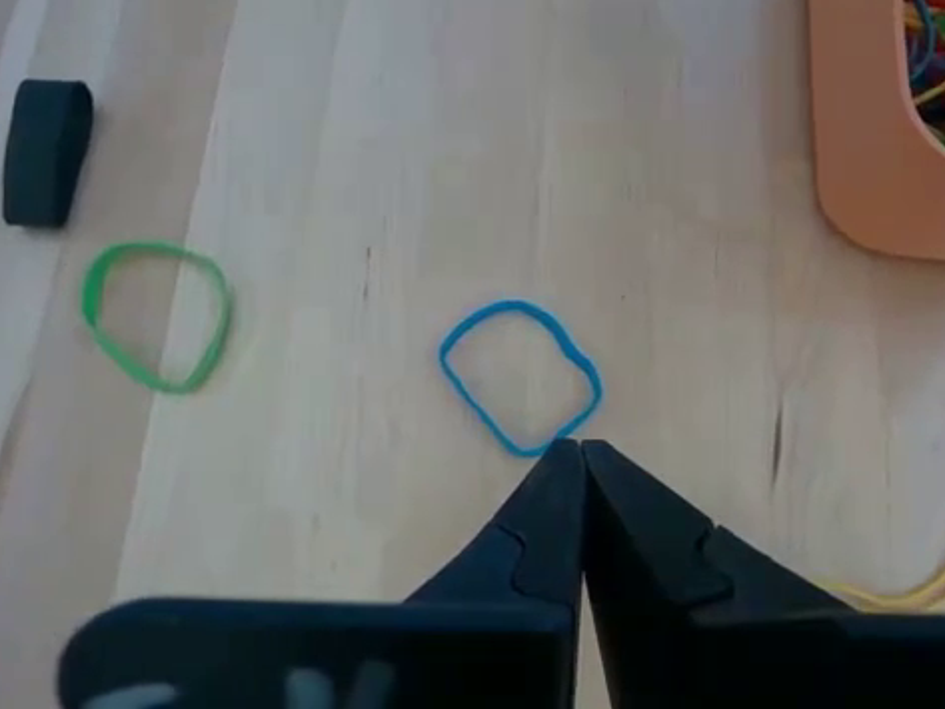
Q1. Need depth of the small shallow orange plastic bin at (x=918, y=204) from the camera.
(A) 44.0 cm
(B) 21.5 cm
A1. (B)

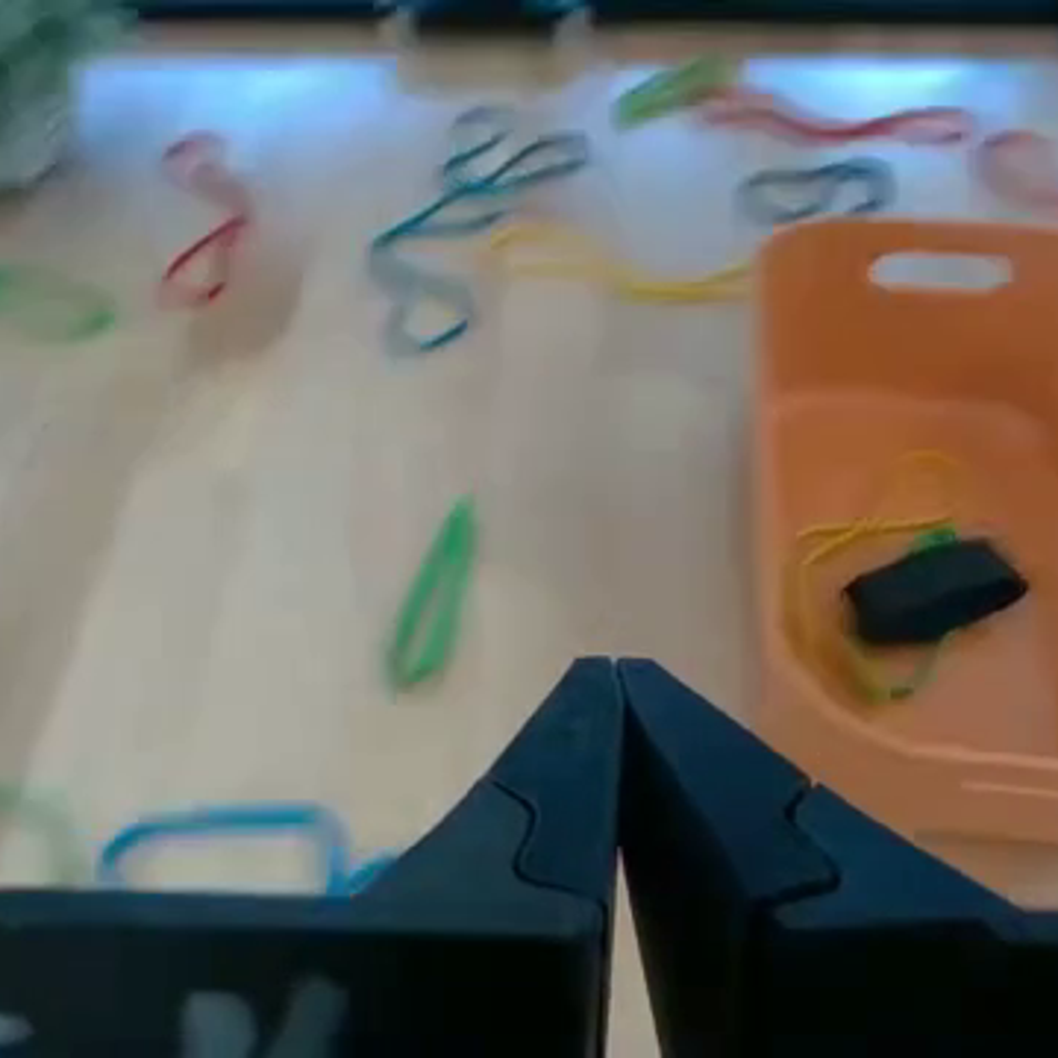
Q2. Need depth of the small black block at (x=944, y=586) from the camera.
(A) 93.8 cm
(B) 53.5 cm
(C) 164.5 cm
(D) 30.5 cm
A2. (D)

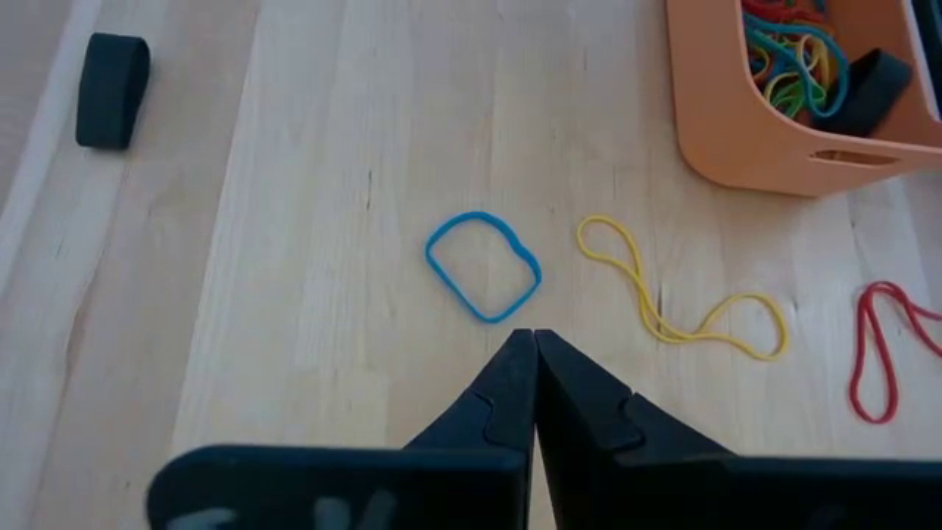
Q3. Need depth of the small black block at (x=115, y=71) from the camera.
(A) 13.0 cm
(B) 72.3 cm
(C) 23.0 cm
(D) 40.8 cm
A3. (C)

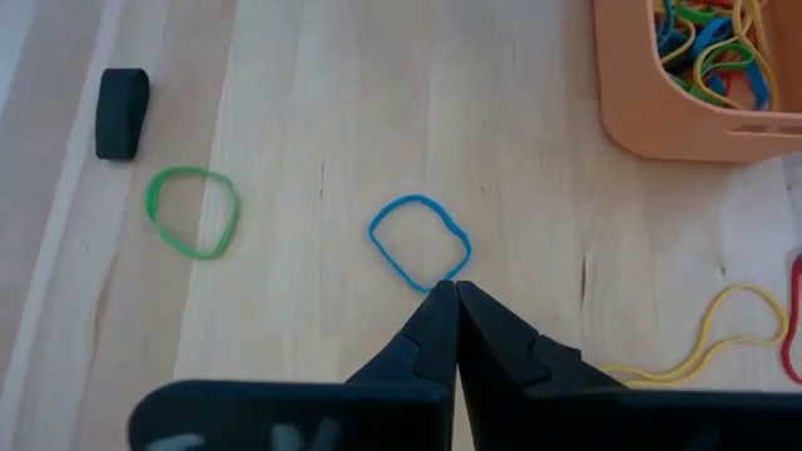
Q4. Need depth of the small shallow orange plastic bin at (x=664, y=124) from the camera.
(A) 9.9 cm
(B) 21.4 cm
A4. (B)

